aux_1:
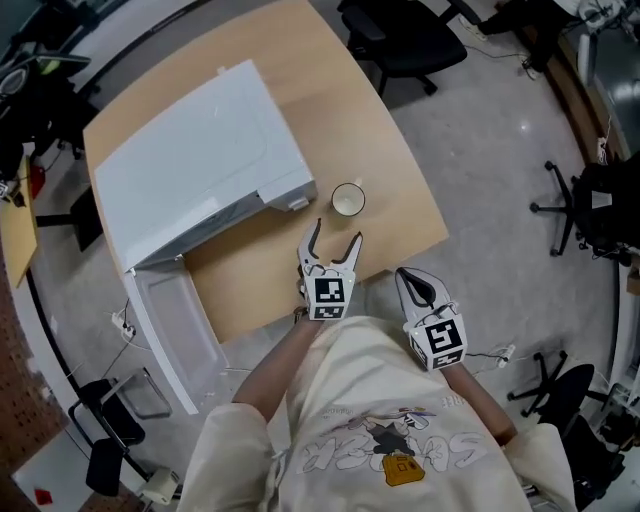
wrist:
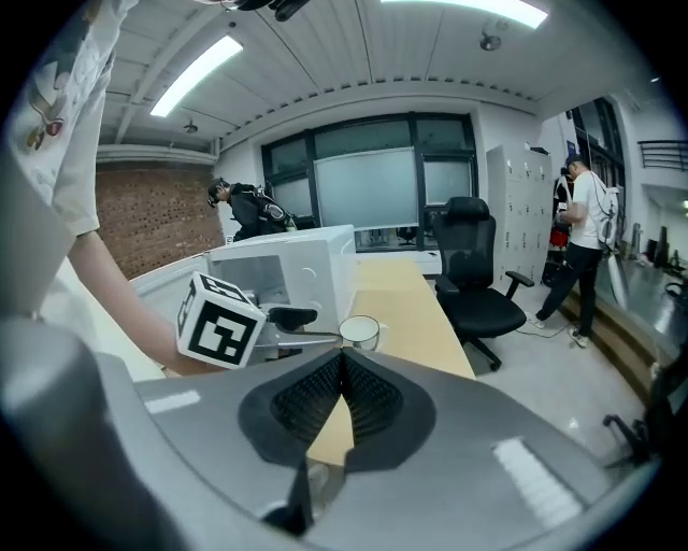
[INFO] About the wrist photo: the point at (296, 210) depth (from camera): 248 cm
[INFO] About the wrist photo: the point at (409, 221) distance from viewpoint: 217 cm
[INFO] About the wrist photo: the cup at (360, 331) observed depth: 29 cm
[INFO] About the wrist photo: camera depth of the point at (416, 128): 165 cm
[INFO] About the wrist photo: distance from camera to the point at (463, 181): 174 cm
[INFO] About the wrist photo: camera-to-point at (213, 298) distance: 12 cm
